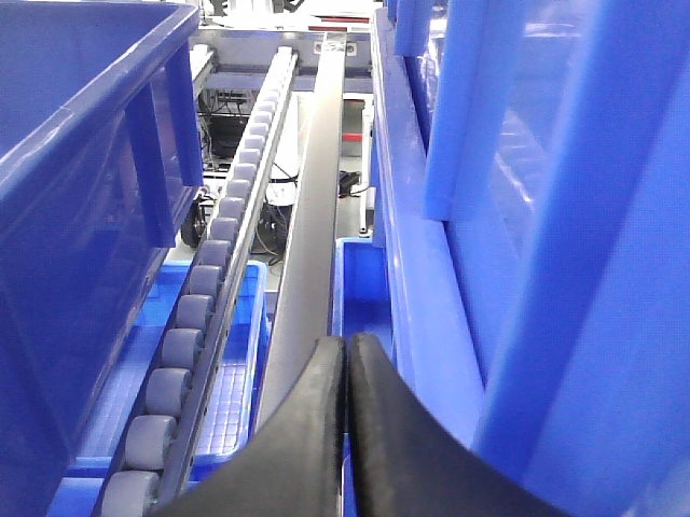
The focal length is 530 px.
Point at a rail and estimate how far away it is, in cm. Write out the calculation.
Pixel: (313, 215)
Opposite edges: (289, 230), (335, 238)
Span in the image = √((335 - 289)² + (238 - 230)²) = 47 px
Actual span ≈ 4.5 cm
Depth = focal length · actual span / span in the image = 530 · 4.5 / 47 = 50.7 cm
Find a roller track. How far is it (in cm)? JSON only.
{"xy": [206, 292], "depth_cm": 43.6}
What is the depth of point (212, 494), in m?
0.062
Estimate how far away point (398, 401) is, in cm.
8.8
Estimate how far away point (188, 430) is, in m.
0.344
